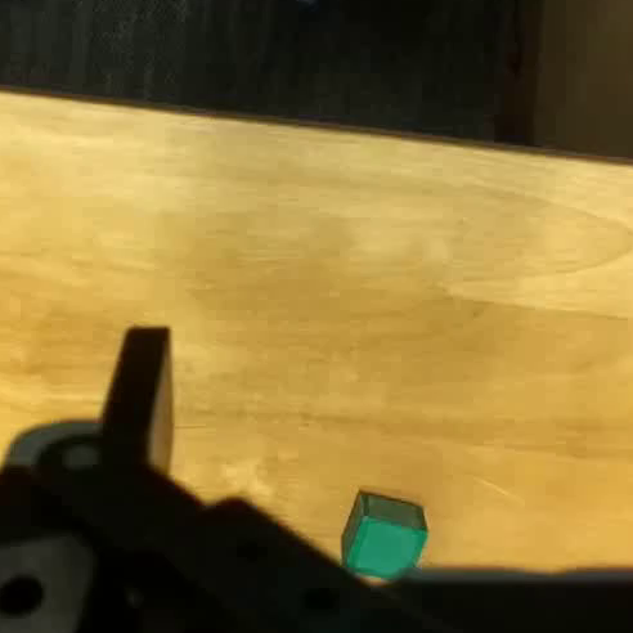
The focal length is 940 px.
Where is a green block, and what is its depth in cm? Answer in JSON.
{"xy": [385, 544], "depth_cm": 47.3}
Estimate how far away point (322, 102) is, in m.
1.180
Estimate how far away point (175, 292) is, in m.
0.458
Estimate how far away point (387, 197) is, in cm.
44.1
